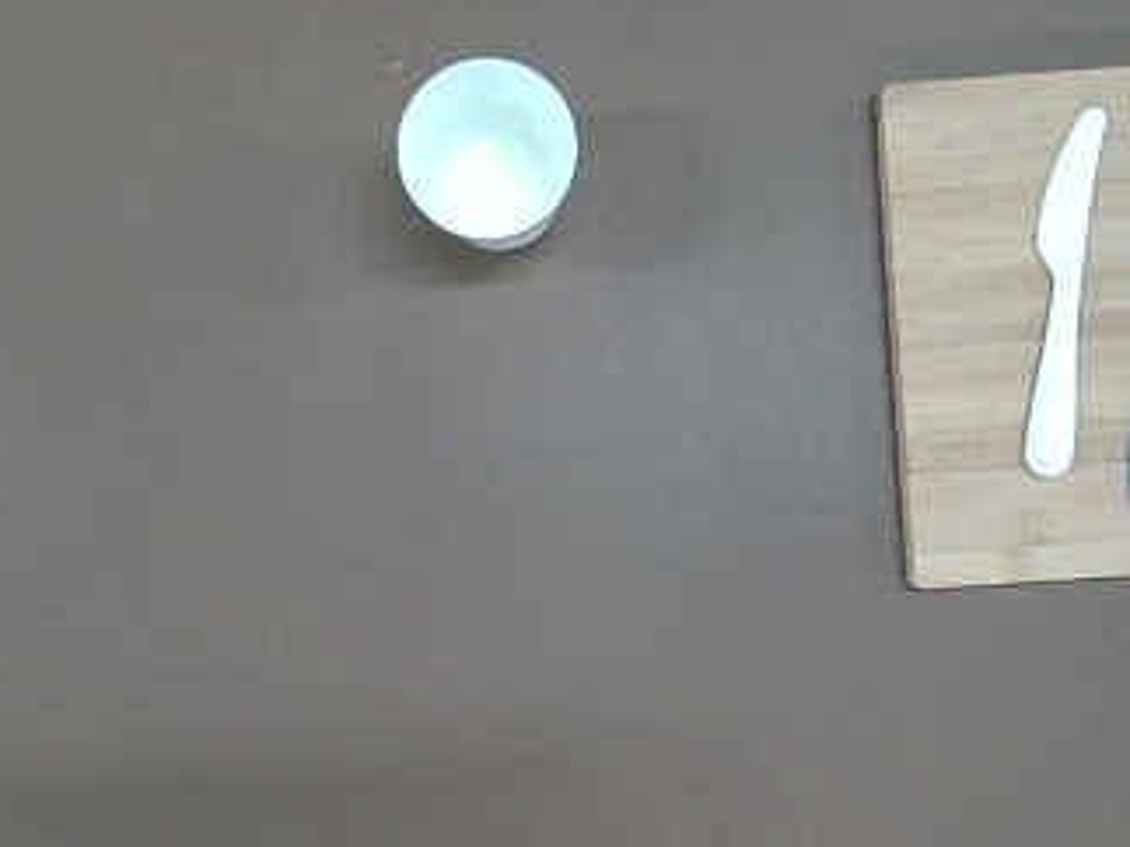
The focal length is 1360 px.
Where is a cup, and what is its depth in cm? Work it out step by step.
Pixel: (488, 131)
Edge pixels: (406, 108), (566, 188)
Span in pixels = √((566 - 406)² + (188 - 108)²) = 179 px
Physical span ≈ 7.9 cm
Distance from the camera = focal length × physical span / span in pixels = 1360 × 7.9 / 179 = 60.0 cm
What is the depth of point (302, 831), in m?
0.67
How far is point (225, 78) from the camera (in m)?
0.66
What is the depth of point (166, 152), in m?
0.66
